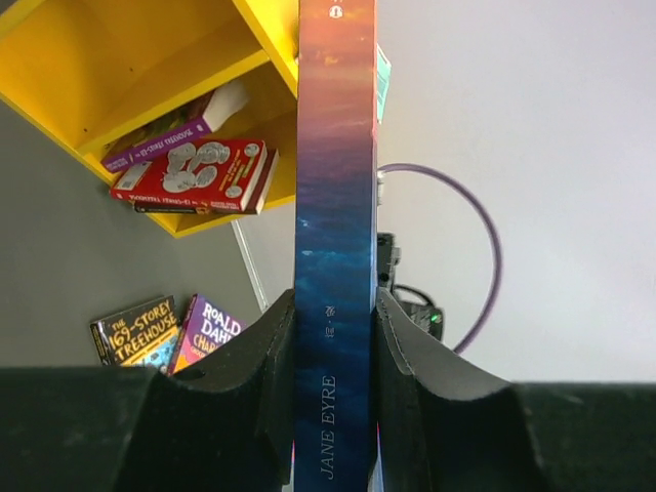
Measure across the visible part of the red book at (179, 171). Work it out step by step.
Actual span: about 19.6 cm
Endpoints: (130, 168), (258, 177)
Span in pixels = sqrt((258 - 130)^2 + (177 - 168)^2) = 128 px
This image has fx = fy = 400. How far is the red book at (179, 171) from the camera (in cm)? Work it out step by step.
Depth = focal length * actual span / span in pixels = 400 * 19.6 / 128 = 61.3 cm
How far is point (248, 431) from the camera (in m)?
0.06
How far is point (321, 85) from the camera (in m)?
0.13
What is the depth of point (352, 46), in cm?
12.7
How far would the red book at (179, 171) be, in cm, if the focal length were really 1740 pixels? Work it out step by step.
Depth = focal length * actual span / span in pixels = 1740 * 19.6 / 128 = 266.4 cm
